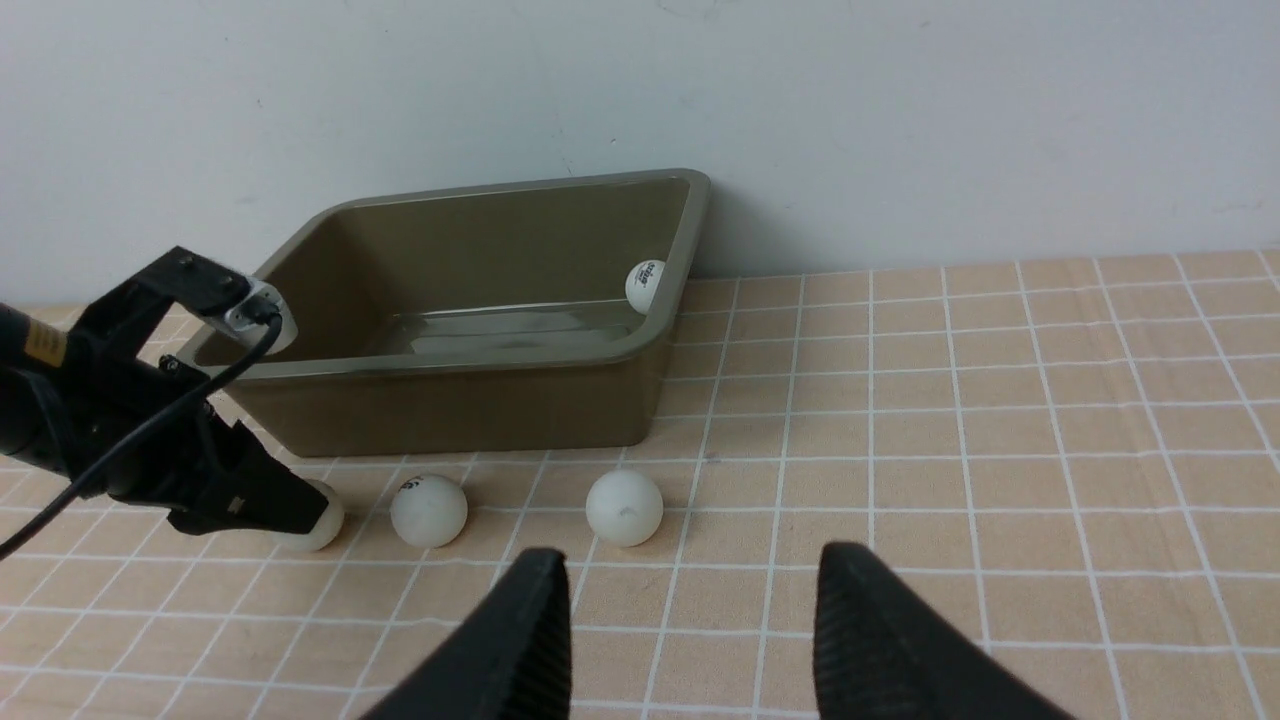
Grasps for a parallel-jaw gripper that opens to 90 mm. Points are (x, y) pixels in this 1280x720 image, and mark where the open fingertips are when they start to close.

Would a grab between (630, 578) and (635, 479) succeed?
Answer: No

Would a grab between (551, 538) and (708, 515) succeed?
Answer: Yes

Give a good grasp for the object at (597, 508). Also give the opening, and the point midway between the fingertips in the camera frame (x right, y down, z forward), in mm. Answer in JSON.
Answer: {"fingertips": [[578, 549], [680, 501]], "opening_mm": 59, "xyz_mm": [-16, 79, 476]}

